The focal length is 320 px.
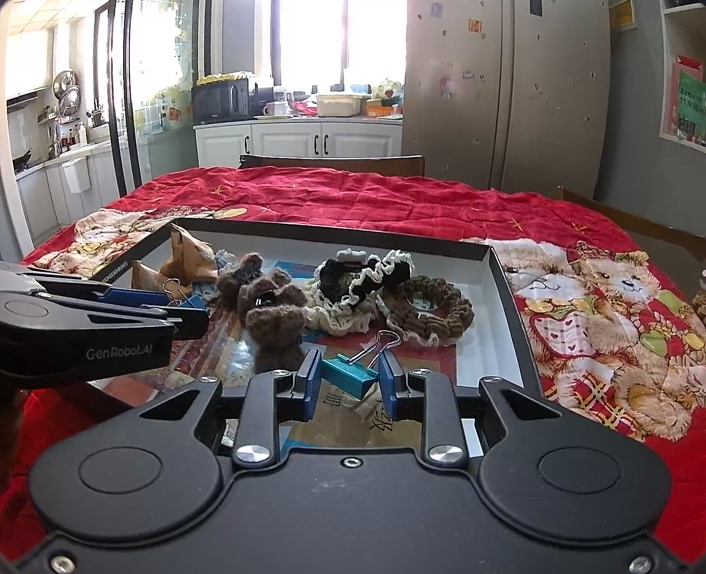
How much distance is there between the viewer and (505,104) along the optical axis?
3.593 ft

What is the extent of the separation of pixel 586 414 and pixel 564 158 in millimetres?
1367

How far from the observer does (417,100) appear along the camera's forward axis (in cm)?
118.5

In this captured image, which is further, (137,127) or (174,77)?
(174,77)

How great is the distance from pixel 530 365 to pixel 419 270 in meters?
0.144

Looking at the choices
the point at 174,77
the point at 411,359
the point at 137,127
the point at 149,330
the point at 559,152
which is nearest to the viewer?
the point at 149,330

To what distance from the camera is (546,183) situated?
119.3cm

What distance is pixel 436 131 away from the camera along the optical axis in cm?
123.2

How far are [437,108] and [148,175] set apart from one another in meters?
1.682

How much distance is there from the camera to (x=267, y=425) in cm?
6.6

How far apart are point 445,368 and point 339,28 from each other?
2.311m

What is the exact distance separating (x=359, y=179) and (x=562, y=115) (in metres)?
1.121

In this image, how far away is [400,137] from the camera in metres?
1.605

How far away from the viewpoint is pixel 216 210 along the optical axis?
0.450 metres

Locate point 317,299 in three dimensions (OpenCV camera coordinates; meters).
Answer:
(-0.023, 0.014, 0.224)

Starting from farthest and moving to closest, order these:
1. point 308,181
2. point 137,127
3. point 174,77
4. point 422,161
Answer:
point 174,77, point 137,127, point 422,161, point 308,181

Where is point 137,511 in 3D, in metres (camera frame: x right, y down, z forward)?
(-0.033, 0.037, 0.033)

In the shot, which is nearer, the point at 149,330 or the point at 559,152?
the point at 149,330

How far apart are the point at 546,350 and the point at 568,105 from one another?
134.6cm

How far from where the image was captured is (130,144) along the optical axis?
1.473m

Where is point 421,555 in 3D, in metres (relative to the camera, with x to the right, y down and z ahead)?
(0.010, 0.038, 0.033)

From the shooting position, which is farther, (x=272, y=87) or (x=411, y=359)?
(x=272, y=87)

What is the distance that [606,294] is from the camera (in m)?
0.268
